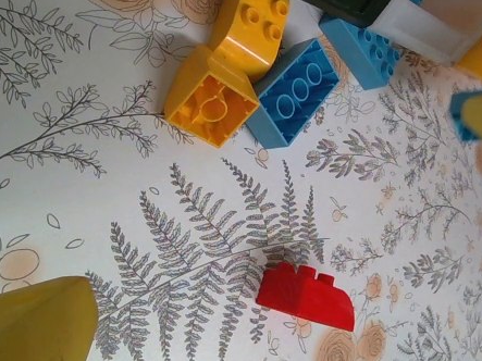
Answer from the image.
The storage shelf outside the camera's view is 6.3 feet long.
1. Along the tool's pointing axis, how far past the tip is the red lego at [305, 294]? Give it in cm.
8.6 centimetres
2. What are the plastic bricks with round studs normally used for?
They are normally snapped together to build toy structures and models.
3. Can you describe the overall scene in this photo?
Several chunky toy building bricks in yellow, blue and red lie on a pale surface printed with line-drawn ferns, leaves and orange flowers. Most of them are grouped toward the top, while the red one sits on its own lower down. A blurry yellow shape fills the bottom left corner.
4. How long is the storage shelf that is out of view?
The storage shelf is 6.3 feet long.
